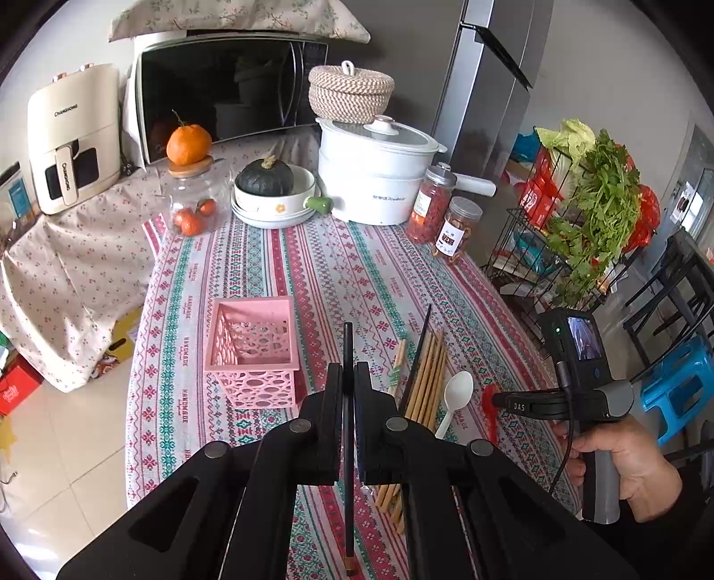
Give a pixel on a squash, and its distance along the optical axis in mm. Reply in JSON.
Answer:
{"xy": [272, 192], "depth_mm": 439}

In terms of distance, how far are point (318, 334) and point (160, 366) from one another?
214mm

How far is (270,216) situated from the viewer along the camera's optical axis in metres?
0.450

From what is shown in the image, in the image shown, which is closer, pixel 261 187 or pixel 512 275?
pixel 261 187

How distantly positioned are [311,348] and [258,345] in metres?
0.070

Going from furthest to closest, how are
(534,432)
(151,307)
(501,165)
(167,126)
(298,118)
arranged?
(501,165) > (298,118) > (167,126) > (151,307) > (534,432)

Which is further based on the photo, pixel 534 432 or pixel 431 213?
pixel 431 213

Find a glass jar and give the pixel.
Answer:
(194,196)

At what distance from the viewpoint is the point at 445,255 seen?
19.38 inches

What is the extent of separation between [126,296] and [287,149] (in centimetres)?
58.9

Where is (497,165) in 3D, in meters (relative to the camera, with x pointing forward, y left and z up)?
(1.085, -0.731, 0.668)

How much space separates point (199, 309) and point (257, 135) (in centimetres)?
50.0

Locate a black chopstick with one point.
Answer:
(348, 428)

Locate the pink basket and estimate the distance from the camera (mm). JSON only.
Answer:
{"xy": [252, 350], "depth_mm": 307}

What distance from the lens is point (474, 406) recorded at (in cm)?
30.9

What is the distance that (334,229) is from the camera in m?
0.516

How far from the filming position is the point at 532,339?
1.880 ft

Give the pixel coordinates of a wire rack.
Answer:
[545,259]

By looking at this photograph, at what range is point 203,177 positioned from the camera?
40.2 cm

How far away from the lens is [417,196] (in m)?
0.502

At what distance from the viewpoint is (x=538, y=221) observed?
1.558 ft

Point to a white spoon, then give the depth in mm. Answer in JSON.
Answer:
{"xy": [458, 397], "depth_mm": 311}

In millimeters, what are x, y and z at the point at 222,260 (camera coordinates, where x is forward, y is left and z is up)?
(413, 207, 67)
